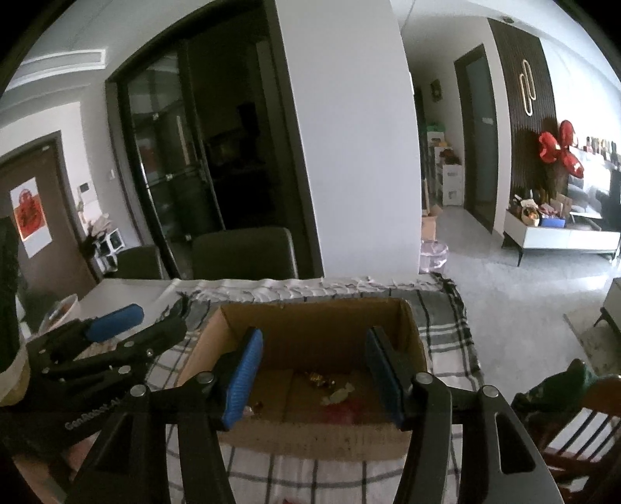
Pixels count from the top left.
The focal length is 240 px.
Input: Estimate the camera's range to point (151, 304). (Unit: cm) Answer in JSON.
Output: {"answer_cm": 61.0}
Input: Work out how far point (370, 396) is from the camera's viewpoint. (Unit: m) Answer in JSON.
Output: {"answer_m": 0.291}
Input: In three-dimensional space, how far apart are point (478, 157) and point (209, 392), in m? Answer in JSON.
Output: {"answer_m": 3.276}
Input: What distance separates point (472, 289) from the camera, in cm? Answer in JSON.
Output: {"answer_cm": 146.1}
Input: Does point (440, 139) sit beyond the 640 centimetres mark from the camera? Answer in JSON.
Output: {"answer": false}
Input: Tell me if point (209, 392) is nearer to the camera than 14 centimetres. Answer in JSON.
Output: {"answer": true}
